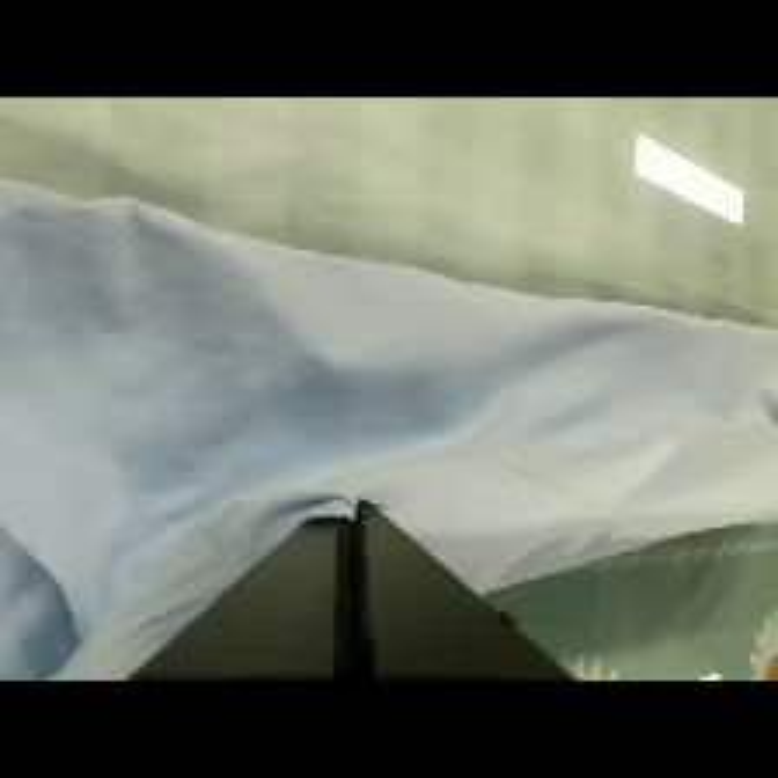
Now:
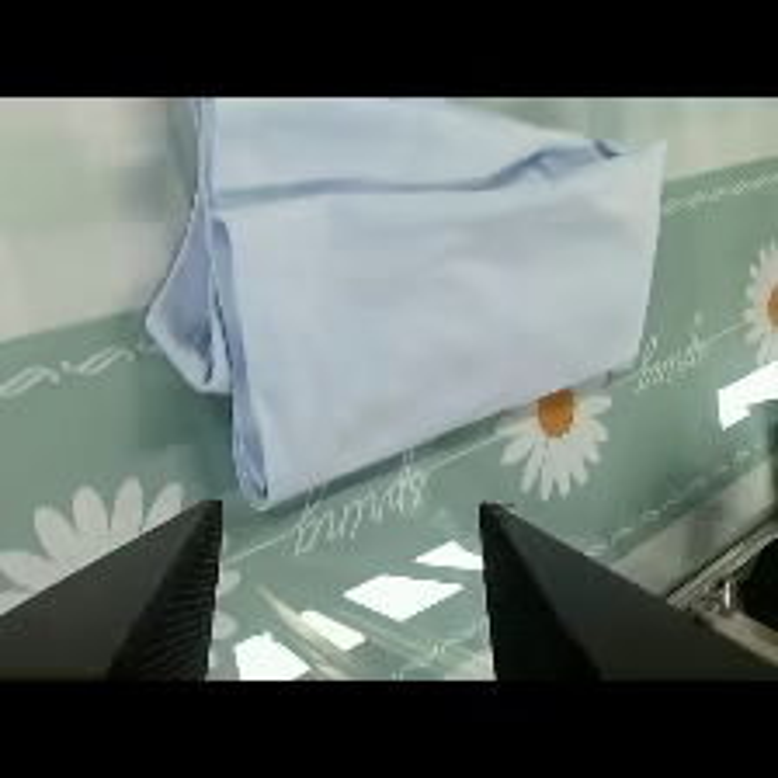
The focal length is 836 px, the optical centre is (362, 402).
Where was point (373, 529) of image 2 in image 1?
out of view
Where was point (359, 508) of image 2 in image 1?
out of view
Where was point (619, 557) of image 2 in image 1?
out of view
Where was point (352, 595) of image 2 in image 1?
out of view
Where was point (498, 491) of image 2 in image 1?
out of view
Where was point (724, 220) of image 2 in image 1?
[739, 579]
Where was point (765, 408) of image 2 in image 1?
out of view
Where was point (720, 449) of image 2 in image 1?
out of view
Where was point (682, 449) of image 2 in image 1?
out of view
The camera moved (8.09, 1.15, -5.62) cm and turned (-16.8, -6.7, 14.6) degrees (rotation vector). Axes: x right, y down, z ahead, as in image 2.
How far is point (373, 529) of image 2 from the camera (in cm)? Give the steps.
Same point in image 1: out of view, so can't triangulate
Estimated depth ~ 46.3 cm
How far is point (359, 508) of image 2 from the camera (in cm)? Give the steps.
Same point in image 1: out of view, so can't triangulate
Estimated depth ~ 45.7 cm
